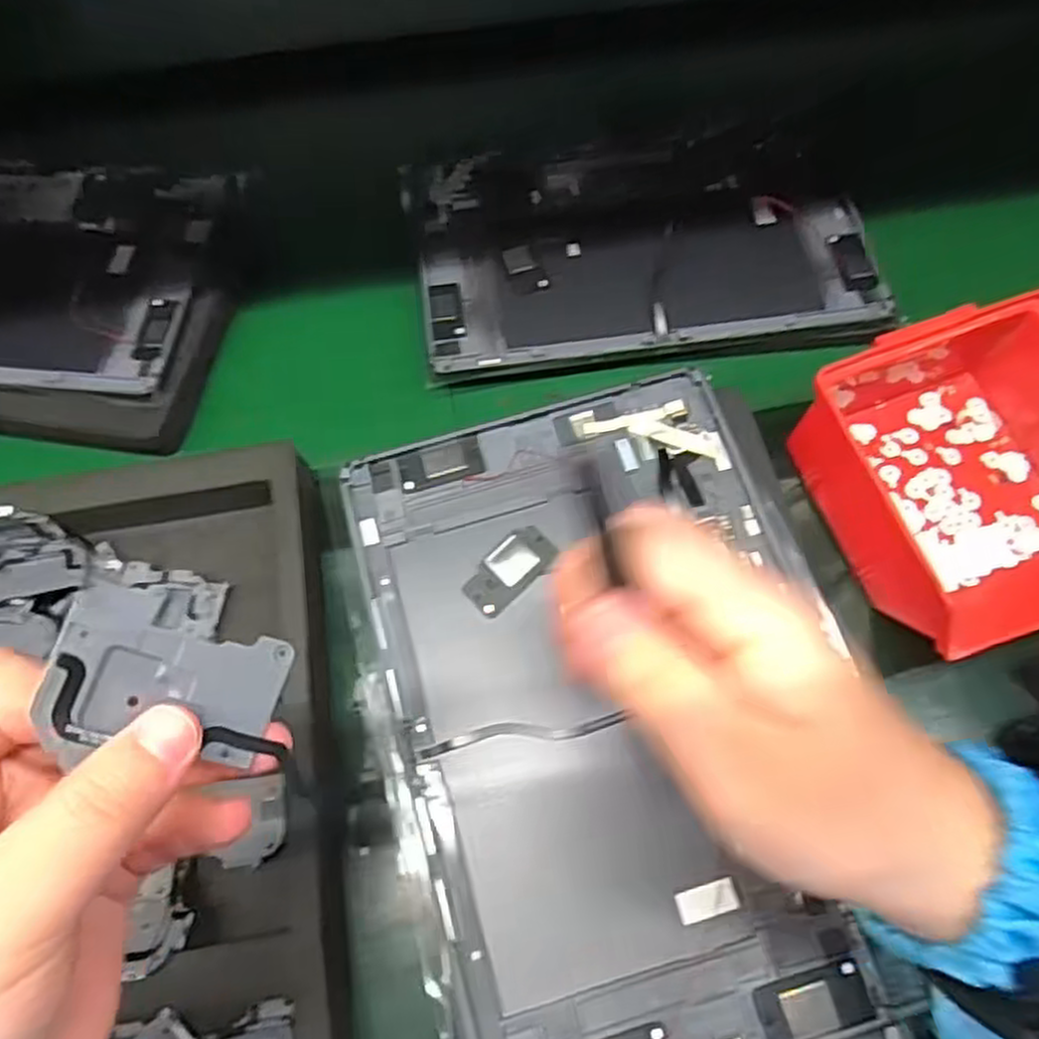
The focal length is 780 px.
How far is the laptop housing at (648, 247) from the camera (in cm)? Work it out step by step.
Edge pixels: (420, 275), (866, 229)
Real span ≈ 25.7 cm
Apparent span = sqrt((866 - 420)^2 + (275 - 229)^2) = 448 px
Depth = focal length * real span / apparent span = 780 * 25.7 / 448 = 44.7 cm
